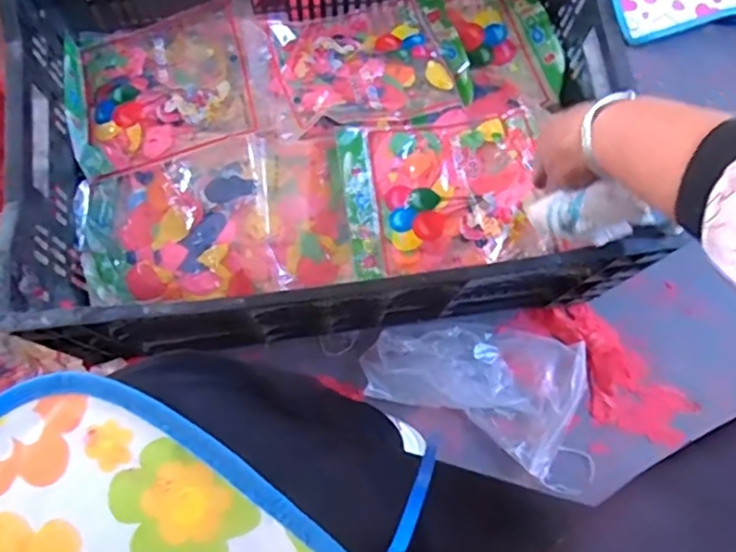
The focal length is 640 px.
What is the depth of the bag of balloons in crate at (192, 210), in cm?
67.3
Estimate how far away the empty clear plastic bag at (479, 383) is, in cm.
73.2
